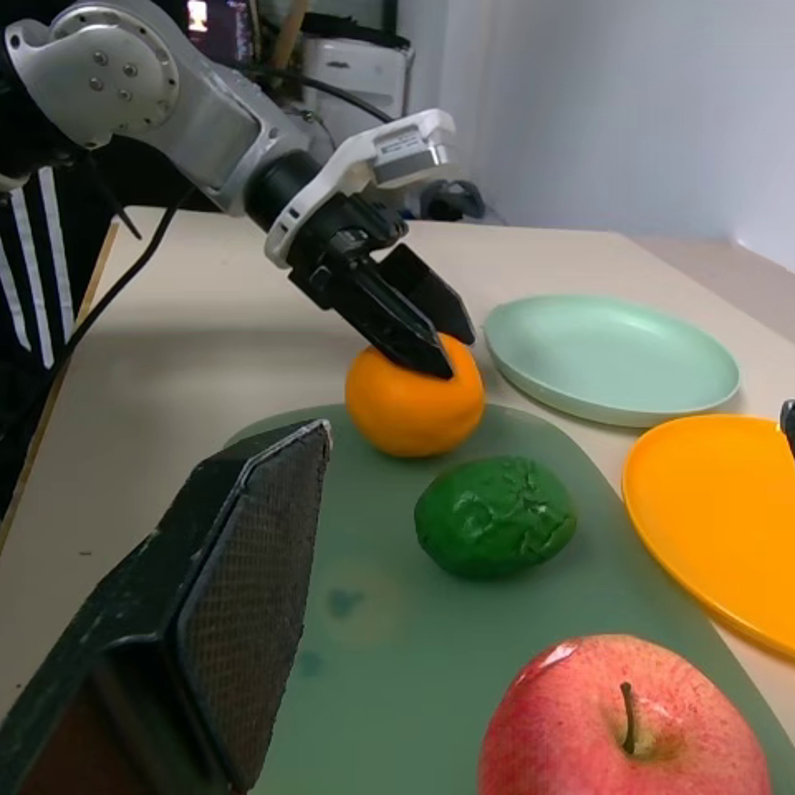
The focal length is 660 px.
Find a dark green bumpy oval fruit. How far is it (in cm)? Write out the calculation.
Location: (492, 517)
Endpoints: (421, 544), (566, 490)
Span in pixels = sqrt((566 - 421)**2 + (544 - 490)**2) = 155 px
Physical span ~ 6.5 cm
Distance from the camera = focal length * physical span / span in pixels = 660 * 6.5 / 155 = 27.7 cm
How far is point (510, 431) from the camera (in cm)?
40.2
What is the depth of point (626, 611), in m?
0.288
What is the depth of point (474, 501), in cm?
26.6
